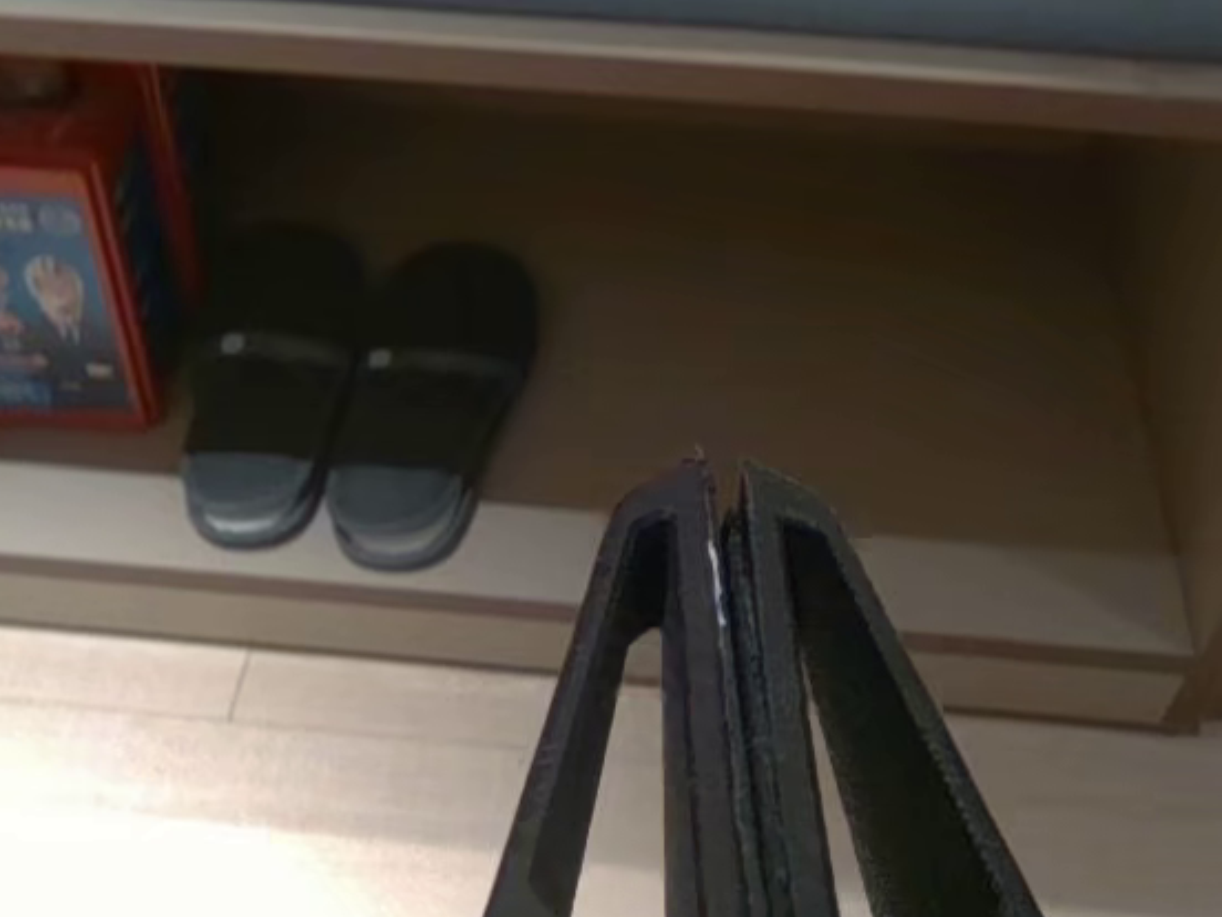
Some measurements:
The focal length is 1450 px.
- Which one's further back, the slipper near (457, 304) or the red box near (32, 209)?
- The slipper
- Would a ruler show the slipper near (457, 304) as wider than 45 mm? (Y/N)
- Y
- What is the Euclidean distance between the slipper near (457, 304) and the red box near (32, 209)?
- About 27.3 cm
